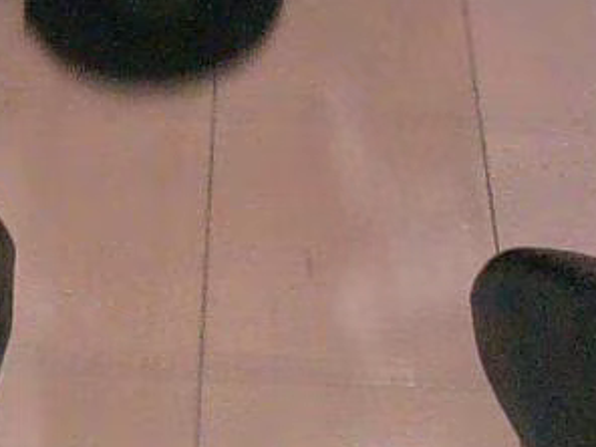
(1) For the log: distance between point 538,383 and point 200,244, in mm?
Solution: Approx. 733 millimetres.
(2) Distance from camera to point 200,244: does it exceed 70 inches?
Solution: No.
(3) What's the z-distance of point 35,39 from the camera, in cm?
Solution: Approx. 89.1 centimetres.
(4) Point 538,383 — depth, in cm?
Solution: Approx. 9.4 centimetres.
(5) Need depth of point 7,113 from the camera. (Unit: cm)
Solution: Approx. 84.8 centimetres.
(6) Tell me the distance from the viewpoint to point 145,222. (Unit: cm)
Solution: Approx. 81.9 centimetres.
